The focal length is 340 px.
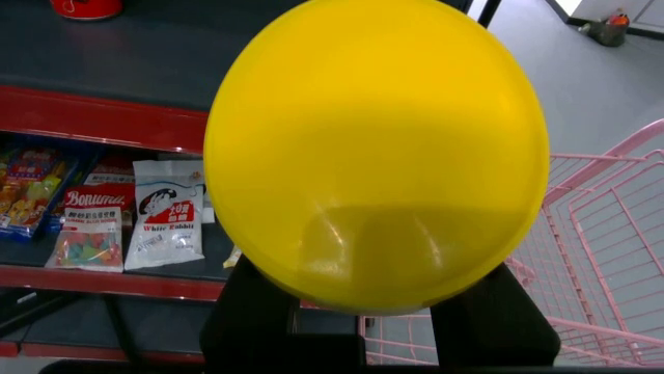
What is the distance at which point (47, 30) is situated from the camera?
34.8 centimetres

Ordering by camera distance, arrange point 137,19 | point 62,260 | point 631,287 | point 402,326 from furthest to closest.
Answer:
point 631,287 → point 402,326 → point 62,260 → point 137,19

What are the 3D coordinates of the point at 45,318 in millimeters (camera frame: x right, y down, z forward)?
(-769, 346, 917)

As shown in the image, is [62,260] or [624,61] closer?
[62,260]

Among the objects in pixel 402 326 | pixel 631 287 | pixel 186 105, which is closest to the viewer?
pixel 186 105

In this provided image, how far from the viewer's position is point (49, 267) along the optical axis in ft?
2.00

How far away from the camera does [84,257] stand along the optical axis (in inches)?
24.37

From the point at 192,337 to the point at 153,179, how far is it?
503 mm

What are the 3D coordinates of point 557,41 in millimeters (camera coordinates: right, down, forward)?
(1837, -1202, 2707)

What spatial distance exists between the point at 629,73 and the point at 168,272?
11.384ft

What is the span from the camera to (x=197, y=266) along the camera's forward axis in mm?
648

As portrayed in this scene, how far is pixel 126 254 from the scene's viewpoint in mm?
640

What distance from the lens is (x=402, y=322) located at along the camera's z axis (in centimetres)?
112.9

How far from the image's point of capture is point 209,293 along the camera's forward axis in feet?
2.13

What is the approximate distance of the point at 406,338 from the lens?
3.594 ft

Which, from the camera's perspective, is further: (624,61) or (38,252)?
(624,61)

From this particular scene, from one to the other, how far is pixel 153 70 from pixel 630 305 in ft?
6.08

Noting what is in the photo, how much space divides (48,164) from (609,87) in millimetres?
3264

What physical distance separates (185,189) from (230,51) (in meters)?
0.40

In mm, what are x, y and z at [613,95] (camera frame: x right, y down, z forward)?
(2059, -691, 2438)

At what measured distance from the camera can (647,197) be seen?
180.2 centimetres

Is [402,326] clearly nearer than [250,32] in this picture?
No

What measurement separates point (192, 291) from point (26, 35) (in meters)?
0.47
